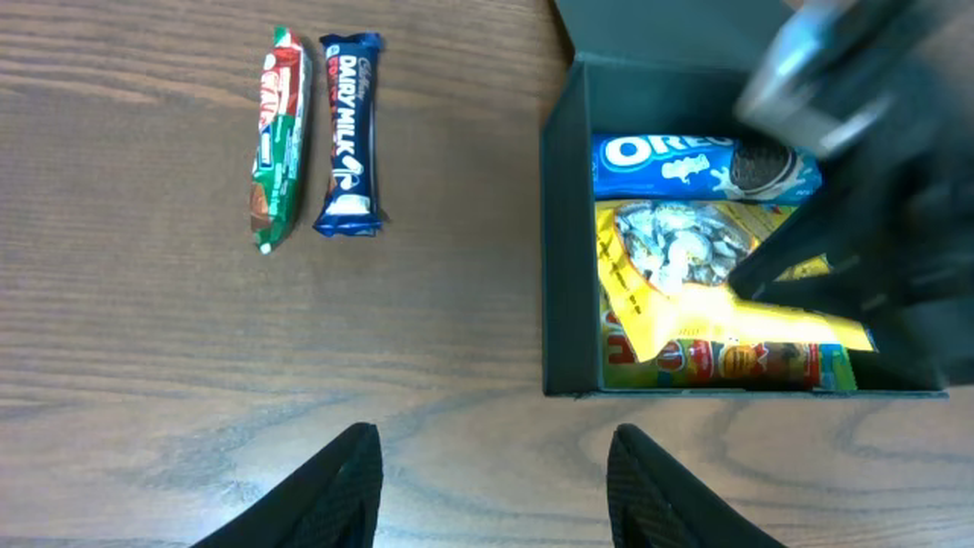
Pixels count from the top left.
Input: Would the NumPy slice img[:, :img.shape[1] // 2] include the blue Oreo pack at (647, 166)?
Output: no
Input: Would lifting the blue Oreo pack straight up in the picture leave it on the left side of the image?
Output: no
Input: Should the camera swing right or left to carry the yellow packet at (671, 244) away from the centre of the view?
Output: left
